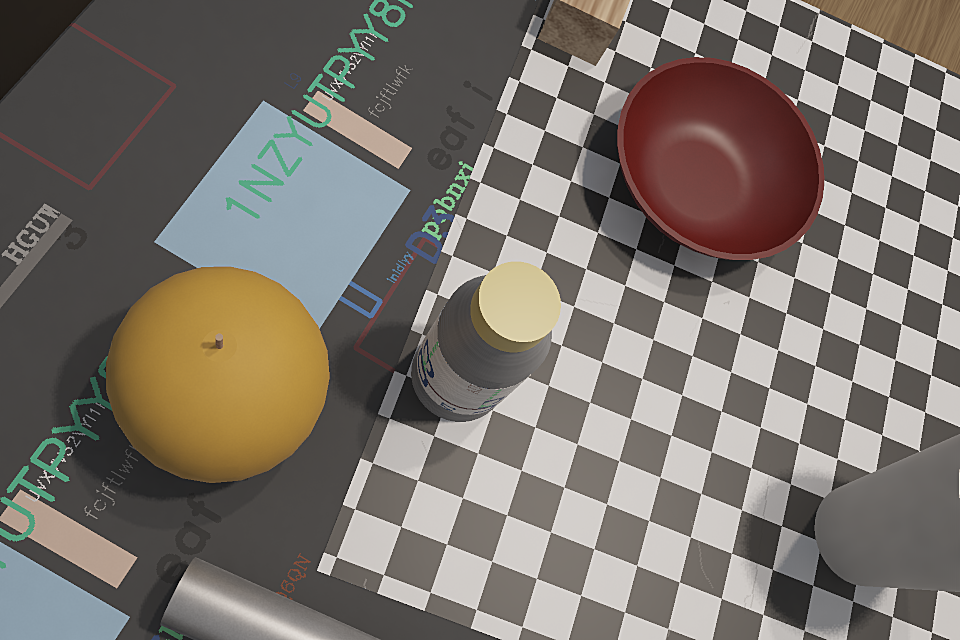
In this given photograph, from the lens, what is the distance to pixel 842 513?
429 mm

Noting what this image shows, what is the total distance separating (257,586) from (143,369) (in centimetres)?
9.7

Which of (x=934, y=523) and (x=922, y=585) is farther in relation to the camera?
(x=922, y=585)

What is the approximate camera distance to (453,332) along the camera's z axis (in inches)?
14.13

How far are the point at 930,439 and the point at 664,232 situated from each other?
173 millimetres

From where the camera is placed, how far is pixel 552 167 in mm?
479

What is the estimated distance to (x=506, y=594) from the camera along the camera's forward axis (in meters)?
0.409

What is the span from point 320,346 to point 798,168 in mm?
265

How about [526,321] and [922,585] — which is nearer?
[526,321]

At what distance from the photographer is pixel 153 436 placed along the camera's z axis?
340 millimetres

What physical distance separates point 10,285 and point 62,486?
87 mm

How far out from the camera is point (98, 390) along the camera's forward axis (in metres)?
0.396

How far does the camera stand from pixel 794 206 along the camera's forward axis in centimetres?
48.1

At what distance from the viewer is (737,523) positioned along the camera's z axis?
44.3cm

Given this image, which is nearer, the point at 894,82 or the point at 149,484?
the point at 149,484

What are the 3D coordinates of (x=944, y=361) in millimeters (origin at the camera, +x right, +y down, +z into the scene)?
(238, 21, 498)

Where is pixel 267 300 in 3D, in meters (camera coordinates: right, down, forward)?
(-0.077, -0.007, 0.353)
